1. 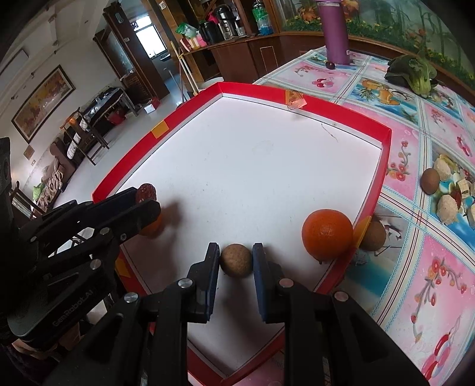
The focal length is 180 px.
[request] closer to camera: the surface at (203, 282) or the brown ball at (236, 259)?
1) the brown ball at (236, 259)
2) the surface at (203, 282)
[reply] 2) the surface at (203, 282)
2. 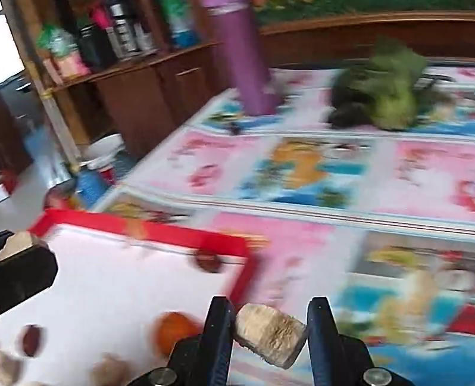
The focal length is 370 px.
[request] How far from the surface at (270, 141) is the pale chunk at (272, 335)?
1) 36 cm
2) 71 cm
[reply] 1) 36 cm
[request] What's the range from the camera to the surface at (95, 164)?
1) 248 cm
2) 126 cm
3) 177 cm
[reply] 3) 177 cm
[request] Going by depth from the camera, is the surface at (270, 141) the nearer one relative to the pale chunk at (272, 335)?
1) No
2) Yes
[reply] 1) No
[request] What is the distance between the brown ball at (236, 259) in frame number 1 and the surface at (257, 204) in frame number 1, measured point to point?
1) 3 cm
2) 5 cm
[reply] 2) 5 cm
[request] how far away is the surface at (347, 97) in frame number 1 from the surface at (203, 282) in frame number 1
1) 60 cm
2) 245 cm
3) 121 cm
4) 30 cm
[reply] 4) 30 cm
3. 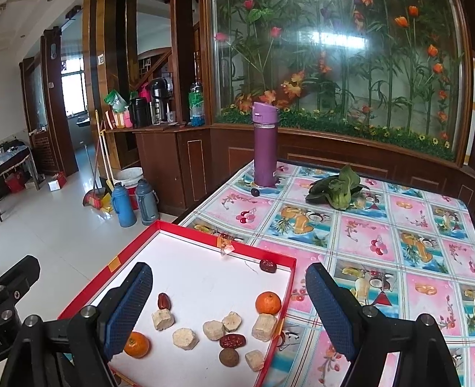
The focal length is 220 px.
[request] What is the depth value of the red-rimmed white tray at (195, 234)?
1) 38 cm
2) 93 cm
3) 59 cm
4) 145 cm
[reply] 1) 38 cm
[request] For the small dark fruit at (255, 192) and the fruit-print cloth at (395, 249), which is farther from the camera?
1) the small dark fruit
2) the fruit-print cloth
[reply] 1) the small dark fruit
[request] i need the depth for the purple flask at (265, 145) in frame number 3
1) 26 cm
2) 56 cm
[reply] 2) 56 cm
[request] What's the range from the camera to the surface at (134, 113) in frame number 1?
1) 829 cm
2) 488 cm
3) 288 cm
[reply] 3) 288 cm
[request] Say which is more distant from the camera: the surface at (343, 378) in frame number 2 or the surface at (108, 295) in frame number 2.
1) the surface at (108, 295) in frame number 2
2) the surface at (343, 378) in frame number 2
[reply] 1) the surface at (108, 295) in frame number 2
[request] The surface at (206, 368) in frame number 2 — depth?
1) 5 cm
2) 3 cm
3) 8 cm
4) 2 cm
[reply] 3) 8 cm
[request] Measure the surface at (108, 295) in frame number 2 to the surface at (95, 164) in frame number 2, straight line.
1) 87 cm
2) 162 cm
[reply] 2) 162 cm
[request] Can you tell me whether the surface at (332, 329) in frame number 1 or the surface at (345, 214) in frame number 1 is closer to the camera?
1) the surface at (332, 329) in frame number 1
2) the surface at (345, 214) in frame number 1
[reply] 1) the surface at (332, 329) in frame number 1
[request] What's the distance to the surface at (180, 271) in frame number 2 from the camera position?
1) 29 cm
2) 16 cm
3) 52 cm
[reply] 1) 29 cm
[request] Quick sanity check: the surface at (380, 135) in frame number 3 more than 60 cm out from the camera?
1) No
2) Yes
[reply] 2) Yes
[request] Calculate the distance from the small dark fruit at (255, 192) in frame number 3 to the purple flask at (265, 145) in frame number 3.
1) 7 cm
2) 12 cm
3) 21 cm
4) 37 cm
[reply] 2) 12 cm
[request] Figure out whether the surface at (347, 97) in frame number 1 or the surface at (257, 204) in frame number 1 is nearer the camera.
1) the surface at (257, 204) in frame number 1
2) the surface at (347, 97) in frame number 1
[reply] 1) the surface at (257, 204) in frame number 1
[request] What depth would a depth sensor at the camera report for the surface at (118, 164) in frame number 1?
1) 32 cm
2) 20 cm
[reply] 2) 20 cm
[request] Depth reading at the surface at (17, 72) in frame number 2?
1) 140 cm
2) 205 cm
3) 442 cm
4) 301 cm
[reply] 3) 442 cm
